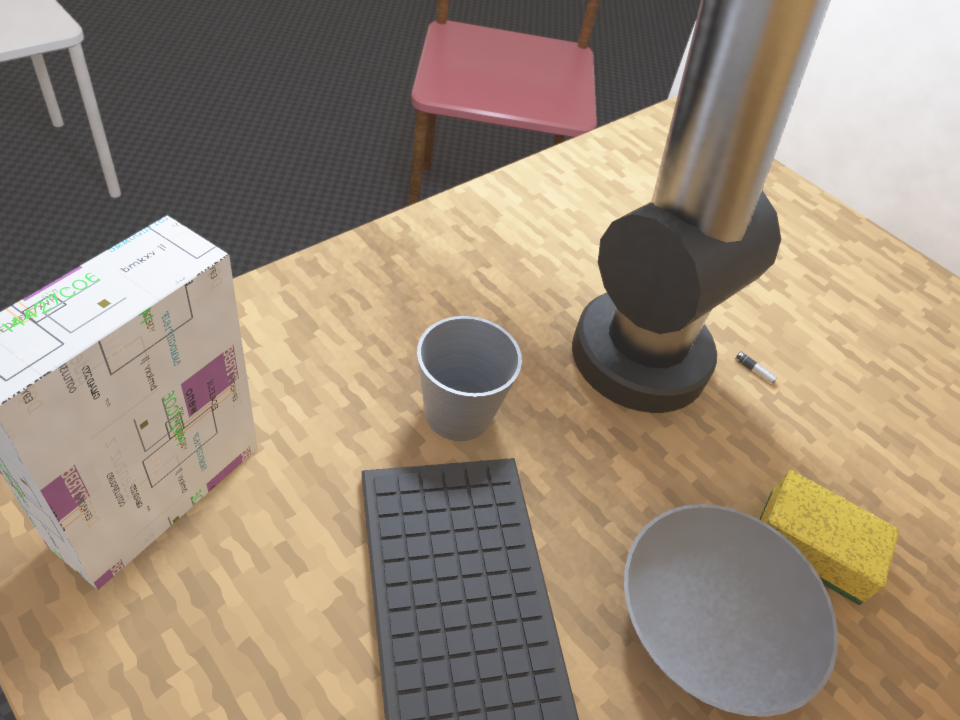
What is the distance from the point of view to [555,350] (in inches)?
29.71

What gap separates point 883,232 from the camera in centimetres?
96.6

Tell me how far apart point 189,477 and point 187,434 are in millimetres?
49

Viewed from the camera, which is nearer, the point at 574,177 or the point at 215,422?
the point at 215,422

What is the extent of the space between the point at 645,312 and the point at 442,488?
0.226m

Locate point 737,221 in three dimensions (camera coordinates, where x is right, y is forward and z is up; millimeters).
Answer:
(200, 590, 108)

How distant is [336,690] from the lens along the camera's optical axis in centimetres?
52.1

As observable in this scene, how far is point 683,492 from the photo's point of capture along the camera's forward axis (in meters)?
0.666

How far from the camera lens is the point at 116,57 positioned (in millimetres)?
2500

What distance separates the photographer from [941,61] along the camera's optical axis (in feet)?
2.759

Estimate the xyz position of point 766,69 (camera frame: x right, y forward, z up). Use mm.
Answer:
(190, 502, 192)

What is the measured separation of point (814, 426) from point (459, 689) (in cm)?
43.5

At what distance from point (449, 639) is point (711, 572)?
225 millimetres

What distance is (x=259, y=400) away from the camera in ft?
2.188

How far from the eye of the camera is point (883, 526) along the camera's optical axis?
626 mm

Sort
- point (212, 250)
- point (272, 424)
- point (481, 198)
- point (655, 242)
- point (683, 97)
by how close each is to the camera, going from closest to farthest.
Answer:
point (212, 250) → point (683, 97) → point (655, 242) → point (272, 424) → point (481, 198)

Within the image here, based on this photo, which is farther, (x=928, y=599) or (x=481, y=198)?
(x=481, y=198)
